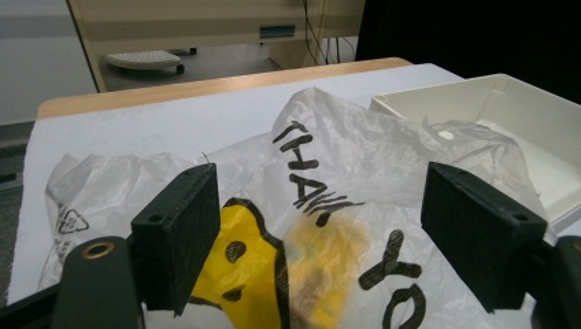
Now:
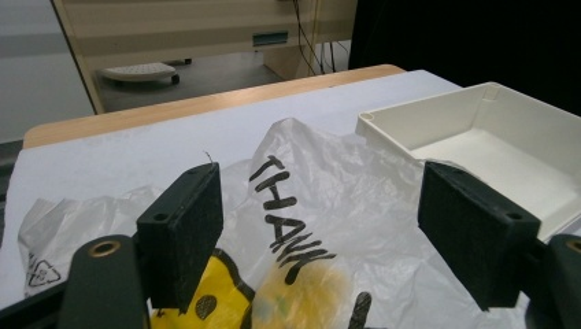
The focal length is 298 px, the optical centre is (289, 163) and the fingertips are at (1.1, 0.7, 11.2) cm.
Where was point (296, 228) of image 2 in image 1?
[318, 189]
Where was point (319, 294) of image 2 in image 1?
[352, 233]
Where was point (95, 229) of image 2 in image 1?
[120, 186]
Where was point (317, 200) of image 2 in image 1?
[338, 165]
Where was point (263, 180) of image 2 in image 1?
[288, 141]
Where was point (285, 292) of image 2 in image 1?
[317, 234]
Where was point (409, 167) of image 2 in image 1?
[428, 135]
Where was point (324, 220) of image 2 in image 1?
[345, 182]
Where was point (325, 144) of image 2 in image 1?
[346, 112]
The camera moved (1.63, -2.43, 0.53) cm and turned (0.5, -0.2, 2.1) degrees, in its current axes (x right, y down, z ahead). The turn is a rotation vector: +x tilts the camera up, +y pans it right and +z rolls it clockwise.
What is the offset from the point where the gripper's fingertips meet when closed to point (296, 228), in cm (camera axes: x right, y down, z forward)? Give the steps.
In image 1: (318, 189)
Lens distortion: small
Without the rotation = (318, 189) rotated by (-0.5, 0.2, -2.1) degrees = (320, 191)
Parallax in y = 191 − 228 = -37 px
Pixels from centre = 191 − 163 = 28 px
Depth = (focal length × move down − pixels from centre × move ahead) / parallax = (298 × (-2.43) − 28 × 0.53) / (-37) = (-724.14 − 14.84) / (-37) = -738.98 / (-37) = 20.0 cm
Right of the camera = (x − centre x) × depth / focal length = (296 − 289) × 20.0 / 298 = 0.5 cm
Down from the camera = (y − centre y) × depth / focal length = (228 − 163) × 20.0 / 298 = 4.4 cm
From the fingertips = (right, down, depth) − fingertips = (0.5, 4.4, 20.0) − (1.1, 0.7, 11.2) = (-0.6, 3.7, 8.8) cm
Is that point where the fingertips would close? no
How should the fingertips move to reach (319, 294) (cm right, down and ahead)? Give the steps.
In image 1: (352, 233)
Lens distortion: small
Without the rotation = (352, 233) rotated by (-0.5, 0.2, -2.1) degrees = (356, 233)
Parallax in y = 233 − 294 = -61 px
Pixels from centre = 233 − 163 = 70 px
Depth = (focal length × move down − pixels from centre × move ahead) / parallax = (298 × (-2.43) − 70 × 0.53) / (-61) = (-724.14 − 37.1) / (-61) = -761.24 / (-61) = 12.5 cm
Right of the camera = (x − centre x) × depth / focal length = (319 − 289) × 12.5 / 298 = 1.3 cm
Down from the camera = (y − centre y) × depth / focal length = (294 − 163) × 12.5 / 298 = 5.5 cm
From the fingertips = (right, down, depth) − fingertips = (1.3, 5.5, 12.5) − (1.1, 0.7, 11.2) = (0.2, 4.8, 1.3) cm
Is that point where the fingertips would close? no
